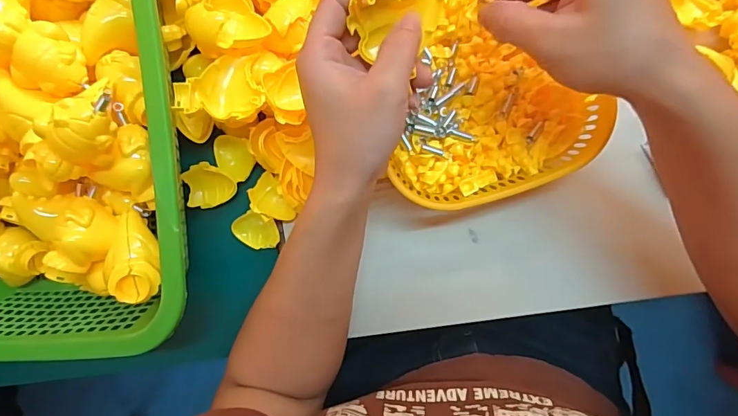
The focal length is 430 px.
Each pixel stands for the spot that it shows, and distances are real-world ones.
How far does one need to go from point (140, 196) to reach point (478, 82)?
281 millimetres

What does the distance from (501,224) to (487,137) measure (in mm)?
85

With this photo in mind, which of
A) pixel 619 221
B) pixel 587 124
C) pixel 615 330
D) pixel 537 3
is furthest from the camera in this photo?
pixel 615 330

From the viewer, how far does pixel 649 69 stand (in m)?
0.235

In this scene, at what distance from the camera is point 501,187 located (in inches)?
13.04

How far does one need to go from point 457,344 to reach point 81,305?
338 millimetres

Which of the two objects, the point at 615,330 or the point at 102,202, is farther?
the point at 615,330

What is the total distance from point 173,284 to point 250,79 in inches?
6.47

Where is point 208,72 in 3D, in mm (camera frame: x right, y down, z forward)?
(-125, -105, 328)

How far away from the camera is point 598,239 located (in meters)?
0.388

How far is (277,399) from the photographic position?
0.329 meters

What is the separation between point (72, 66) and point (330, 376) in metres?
0.310

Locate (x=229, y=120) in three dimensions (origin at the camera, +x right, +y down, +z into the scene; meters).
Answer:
(-0.111, -0.069, 0.334)

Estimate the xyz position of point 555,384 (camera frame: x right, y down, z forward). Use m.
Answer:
(0.160, 0.153, 0.391)

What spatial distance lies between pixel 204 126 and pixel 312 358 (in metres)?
0.221

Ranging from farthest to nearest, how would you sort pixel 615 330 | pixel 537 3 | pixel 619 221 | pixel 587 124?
pixel 615 330 > pixel 619 221 > pixel 587 124 > pixel 537 3

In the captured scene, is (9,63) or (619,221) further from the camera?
(619,221)

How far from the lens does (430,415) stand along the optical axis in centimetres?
31.3

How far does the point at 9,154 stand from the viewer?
338mm

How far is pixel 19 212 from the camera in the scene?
329 mm

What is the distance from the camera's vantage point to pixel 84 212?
1.042 ft

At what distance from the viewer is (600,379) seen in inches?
17.01
